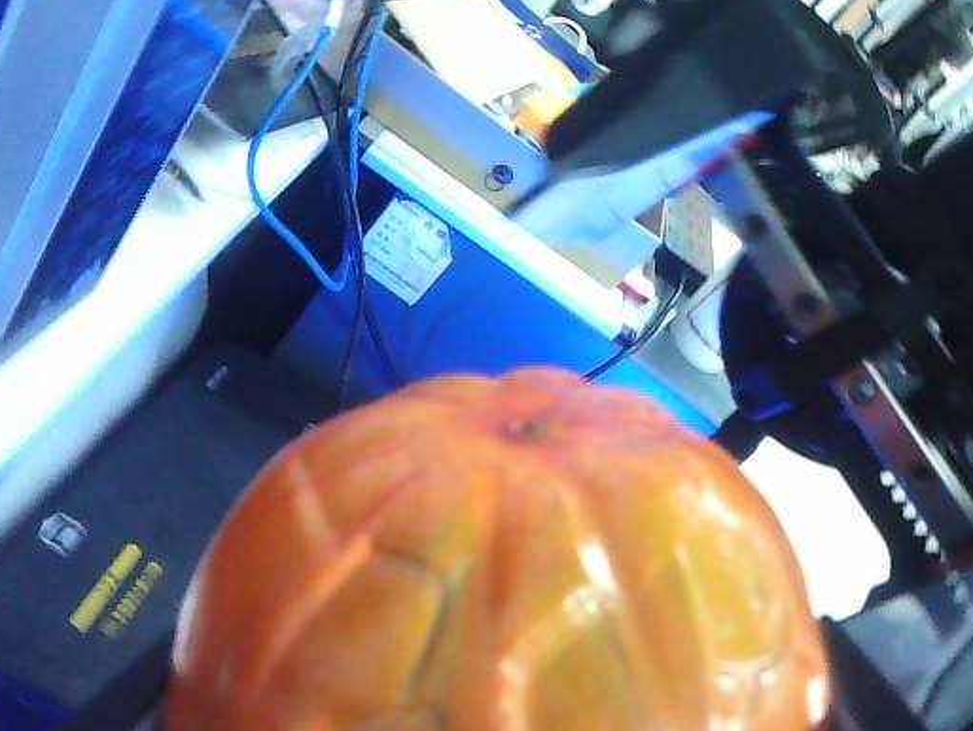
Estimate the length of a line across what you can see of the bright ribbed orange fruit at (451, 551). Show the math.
True size: about 6.0 cm
Endpoints: (209, 551), (792, 551)
Apparent size = 792 - 209 = 583 px
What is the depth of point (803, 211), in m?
0.18
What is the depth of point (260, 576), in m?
0.08
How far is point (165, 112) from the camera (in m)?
0.33
